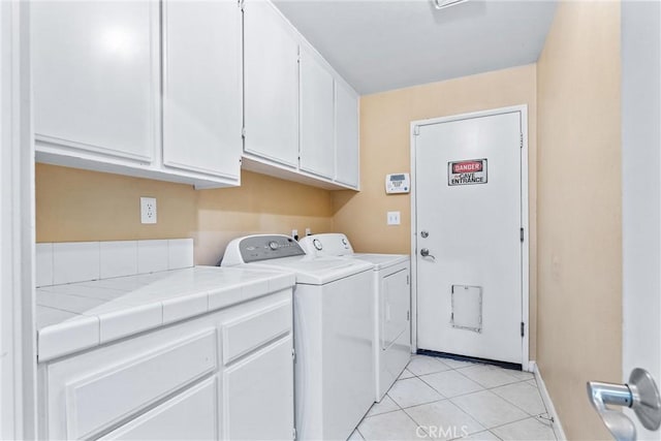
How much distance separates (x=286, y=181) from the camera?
2.65 m

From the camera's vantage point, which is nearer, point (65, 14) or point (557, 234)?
point (65, 14)

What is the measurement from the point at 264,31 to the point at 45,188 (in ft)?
4.22

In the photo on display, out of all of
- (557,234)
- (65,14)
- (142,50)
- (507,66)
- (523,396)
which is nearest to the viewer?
(65,14)

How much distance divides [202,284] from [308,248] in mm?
1288

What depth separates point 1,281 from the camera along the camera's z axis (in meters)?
0.49

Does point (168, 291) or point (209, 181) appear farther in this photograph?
point (209, 181)

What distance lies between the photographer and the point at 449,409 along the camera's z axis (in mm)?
2061

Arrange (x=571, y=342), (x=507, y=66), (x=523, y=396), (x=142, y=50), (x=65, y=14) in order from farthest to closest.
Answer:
(x=507, y=66), (x=523, y=396), (x=571, y=342), (x=142, y=50), (x=65, y=14)

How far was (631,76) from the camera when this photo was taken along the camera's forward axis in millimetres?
427

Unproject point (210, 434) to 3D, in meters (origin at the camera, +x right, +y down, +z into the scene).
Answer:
(-0.39, 0.69, 1.08)

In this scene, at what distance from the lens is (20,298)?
53 cm

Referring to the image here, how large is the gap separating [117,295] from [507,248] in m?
2.63

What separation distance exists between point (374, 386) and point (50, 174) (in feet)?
6.58

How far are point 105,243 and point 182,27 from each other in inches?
36.8

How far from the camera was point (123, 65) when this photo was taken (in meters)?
1.13

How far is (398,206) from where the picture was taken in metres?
3.05

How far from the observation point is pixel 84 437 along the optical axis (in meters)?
0.75

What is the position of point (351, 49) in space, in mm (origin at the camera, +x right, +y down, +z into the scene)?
(148, -1197, 2328)

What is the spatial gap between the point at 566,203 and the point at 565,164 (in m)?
0.19

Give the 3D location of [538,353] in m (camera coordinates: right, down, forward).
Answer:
(1.53, 0.98, 2.45)

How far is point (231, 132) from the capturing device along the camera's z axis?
160 centimetres

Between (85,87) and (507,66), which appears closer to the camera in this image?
(85,87)
